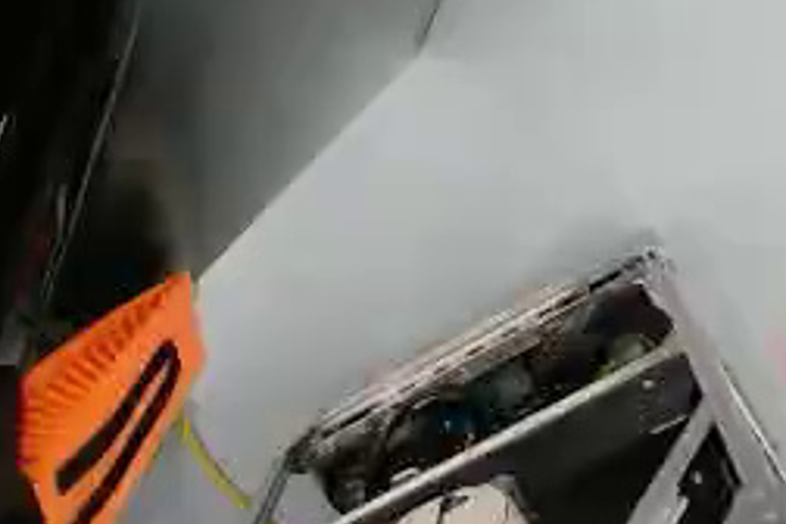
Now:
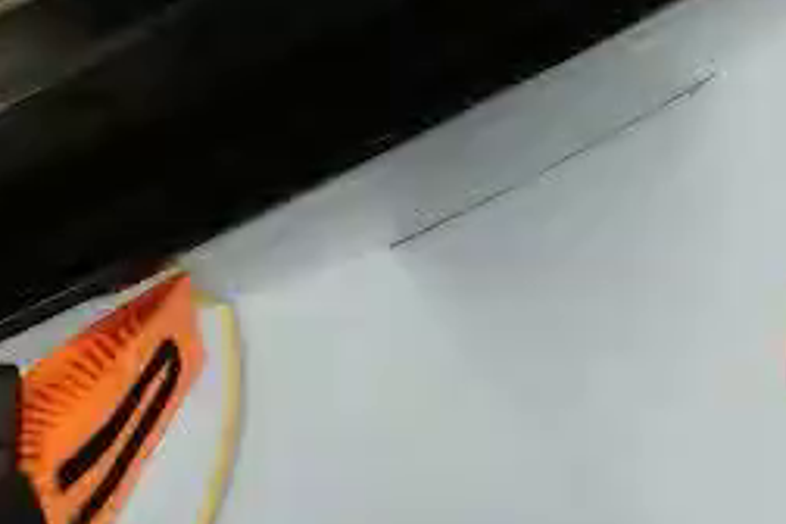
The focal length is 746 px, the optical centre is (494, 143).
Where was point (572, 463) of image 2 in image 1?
[503, 116]
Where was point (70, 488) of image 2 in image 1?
on the gripper
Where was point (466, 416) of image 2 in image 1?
[393, 96]
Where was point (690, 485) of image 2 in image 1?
[619, 111]
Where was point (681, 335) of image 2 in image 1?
out of view
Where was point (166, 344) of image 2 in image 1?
on the gripper
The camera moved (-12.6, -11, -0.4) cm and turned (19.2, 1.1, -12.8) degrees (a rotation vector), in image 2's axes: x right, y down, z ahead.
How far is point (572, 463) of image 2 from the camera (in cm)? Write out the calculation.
In image 1: (503, 116)
Lens distortion: small
With the camera's turn undone = (503, 116) rotated by (-19.2, -1.1, 12.8) degrees = (466, 372)
Parallax in x = 466 − 572 = -106 px
Pixels from centre = 466 − 494 = -28 px
Depth = (focal length × move right − pixels from centre × move ahead) / parallax = (746 × (-12.6) − (-28) × (-0.4)) / (-106) = (-9399.6 − 11.2) / (-106) = -9410.8 / (-106) = 88.8 cm
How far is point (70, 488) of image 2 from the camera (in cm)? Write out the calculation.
In image 1: it moves with the camera, so can't triangulate
Depth by eye ≈ 12.6 cm
